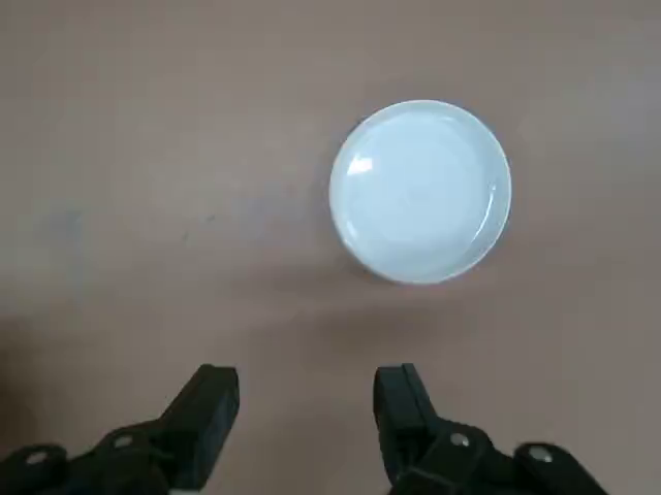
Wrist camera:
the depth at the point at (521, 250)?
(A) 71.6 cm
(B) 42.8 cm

(B) 42.8 cm

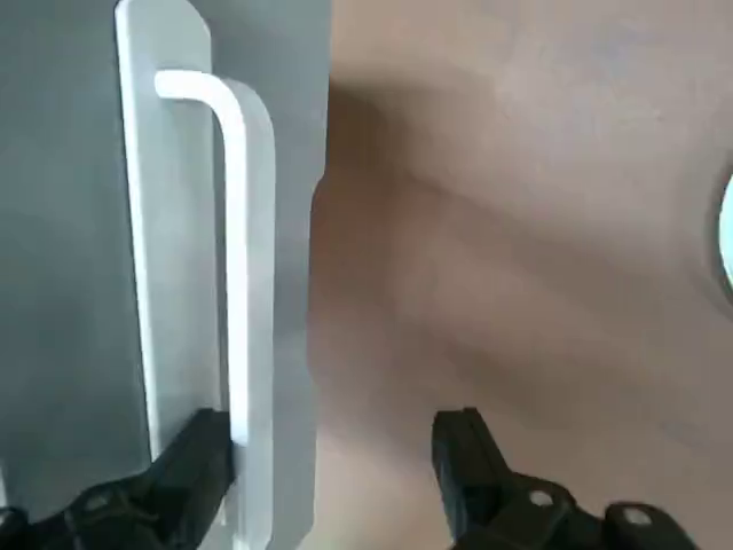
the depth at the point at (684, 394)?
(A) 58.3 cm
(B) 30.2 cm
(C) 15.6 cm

(B) 30.2 cm

